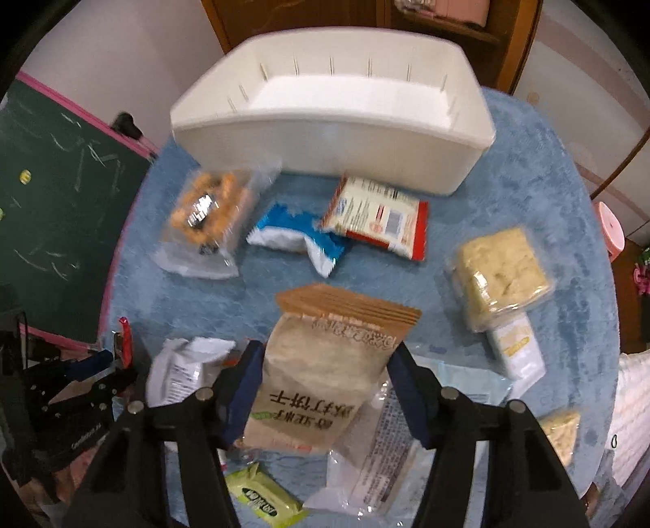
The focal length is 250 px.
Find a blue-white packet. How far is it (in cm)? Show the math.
Pixel: (297, 231)
Edge pixels: (292, 252), (310, 212)
Size in pixels = √((310 − 292)² + (252 − 212)²) = 44 px
Actual size ≈ 3.7 cm
Depth = focal length × actual size / size in pixels = 250 × 3.7 / 44 = 21.0 cm
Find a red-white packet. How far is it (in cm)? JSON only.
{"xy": [378, 215], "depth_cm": 19.2}
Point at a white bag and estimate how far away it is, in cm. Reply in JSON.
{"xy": [183, 374], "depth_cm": 15.1}
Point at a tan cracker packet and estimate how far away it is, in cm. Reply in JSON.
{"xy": [325, 378], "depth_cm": 11.1}
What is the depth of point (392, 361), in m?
0.106
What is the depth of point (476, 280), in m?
0.145
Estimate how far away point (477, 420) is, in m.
0.057
